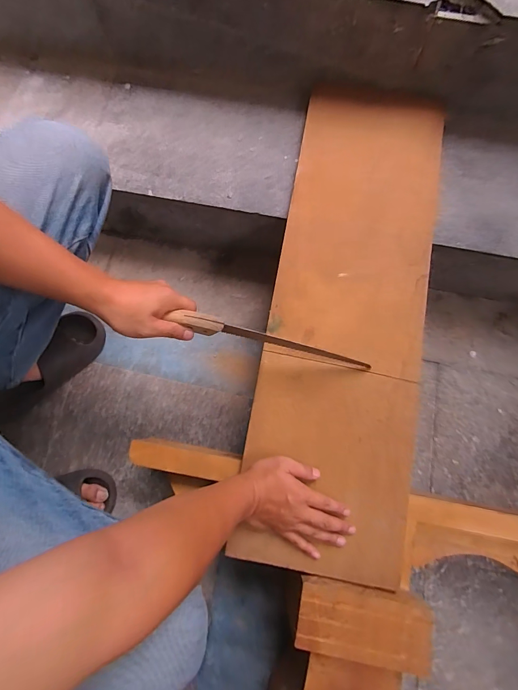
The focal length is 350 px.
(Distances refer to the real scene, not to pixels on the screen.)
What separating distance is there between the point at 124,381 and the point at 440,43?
0.87 metres

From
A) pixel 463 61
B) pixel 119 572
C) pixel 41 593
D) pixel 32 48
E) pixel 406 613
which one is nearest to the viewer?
pixel 41 593

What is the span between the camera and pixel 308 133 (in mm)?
687

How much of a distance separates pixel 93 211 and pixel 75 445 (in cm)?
49.0

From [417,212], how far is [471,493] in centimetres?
57.1

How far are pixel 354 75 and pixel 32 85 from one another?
675 mm

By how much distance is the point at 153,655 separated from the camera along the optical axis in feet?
1.07

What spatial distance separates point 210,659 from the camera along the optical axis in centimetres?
63.6

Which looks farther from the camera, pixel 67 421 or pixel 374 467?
pixel 67 421

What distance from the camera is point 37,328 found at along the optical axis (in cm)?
64.8

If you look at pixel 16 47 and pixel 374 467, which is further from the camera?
pixel 16 47

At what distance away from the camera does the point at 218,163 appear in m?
0.69

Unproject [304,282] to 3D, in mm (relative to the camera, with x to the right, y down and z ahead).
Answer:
(79, -109, 615)

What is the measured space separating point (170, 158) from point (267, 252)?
0.28 m

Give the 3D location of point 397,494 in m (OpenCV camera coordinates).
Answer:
(0.219, 0.236, 0.551)

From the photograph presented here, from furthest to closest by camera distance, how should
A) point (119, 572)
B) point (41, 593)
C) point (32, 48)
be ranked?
point (32, 48) → point (119, 572) → point (41, 593)

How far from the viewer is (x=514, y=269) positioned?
68.7 cm

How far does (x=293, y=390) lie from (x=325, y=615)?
0.32m

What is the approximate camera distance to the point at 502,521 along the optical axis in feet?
1.83

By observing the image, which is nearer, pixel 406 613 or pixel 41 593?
pixel 41 593

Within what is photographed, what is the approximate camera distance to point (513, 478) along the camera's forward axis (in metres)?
0.72

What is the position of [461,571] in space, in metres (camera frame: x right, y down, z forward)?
(0.395, 0.443, 0.682)

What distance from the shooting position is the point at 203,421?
757 mm
